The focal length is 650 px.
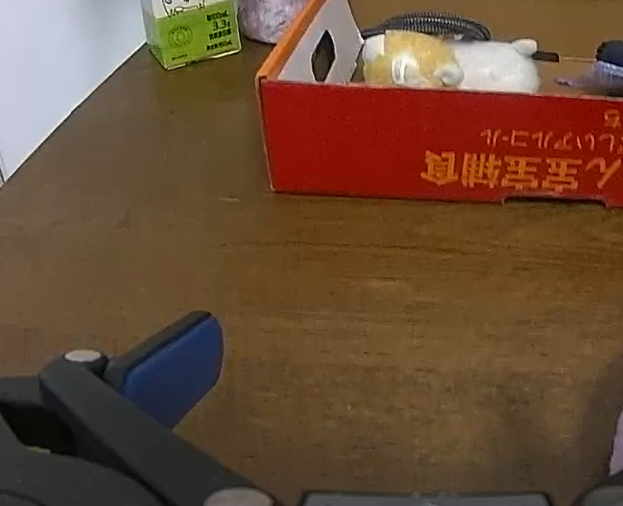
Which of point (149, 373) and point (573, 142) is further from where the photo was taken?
point (573, 142)

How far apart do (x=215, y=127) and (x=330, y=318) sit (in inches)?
7.99

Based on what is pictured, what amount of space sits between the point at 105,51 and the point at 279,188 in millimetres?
471

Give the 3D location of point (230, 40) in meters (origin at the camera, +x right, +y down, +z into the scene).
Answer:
(-0.074, -0.181, 0.537)

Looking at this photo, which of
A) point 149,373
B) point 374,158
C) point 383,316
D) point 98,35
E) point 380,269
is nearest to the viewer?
point 149,373

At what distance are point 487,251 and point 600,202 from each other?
76 millimetres

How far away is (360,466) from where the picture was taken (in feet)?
0.752

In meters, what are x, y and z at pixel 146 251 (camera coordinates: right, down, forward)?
(-0.089, 0.001, 0.339)

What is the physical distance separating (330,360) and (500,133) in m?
0.143

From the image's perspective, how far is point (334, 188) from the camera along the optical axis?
358 millimetres

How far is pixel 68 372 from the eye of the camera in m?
0.098

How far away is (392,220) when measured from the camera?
34.2 centimetres

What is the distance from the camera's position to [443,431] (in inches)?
9.35

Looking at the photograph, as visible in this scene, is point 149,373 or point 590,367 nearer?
point 149,373

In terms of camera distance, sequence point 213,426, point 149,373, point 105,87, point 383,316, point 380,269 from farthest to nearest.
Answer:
point 105,87 > point 380,269 > point 383,316 > point 213,426 > point 149,373

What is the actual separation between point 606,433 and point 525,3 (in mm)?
373

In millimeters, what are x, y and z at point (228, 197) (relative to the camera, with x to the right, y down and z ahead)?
(-48, -31, 373)

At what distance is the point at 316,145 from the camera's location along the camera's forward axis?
1.115 ft

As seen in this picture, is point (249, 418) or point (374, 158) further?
point (374, 158)

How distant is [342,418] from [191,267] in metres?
0.121

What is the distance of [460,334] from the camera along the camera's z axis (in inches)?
10.79

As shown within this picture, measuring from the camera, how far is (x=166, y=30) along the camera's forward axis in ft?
1.662

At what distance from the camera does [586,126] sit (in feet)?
0.979
